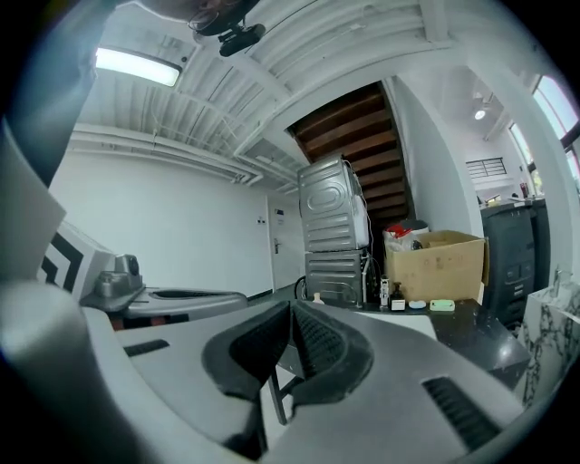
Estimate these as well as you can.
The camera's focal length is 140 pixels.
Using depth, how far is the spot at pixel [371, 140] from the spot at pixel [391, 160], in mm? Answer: 390
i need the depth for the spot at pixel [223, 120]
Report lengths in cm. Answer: 135.4
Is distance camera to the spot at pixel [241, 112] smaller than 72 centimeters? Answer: no
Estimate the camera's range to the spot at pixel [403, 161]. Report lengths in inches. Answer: 54.3
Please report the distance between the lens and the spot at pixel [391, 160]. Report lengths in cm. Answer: 143.3
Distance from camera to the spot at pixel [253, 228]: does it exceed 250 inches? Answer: no
